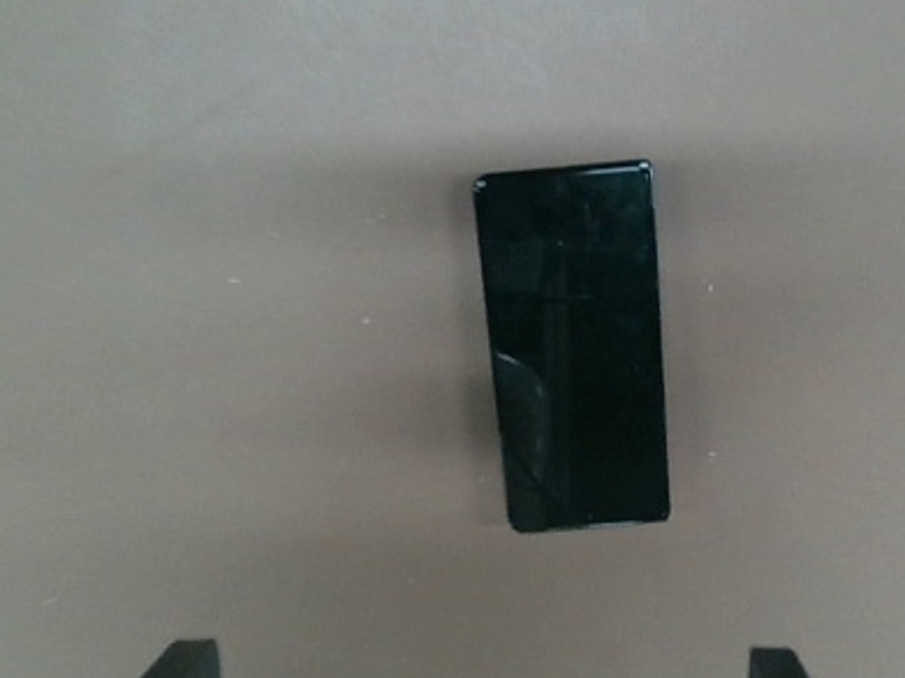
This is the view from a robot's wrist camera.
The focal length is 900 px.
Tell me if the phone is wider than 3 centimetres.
Yes
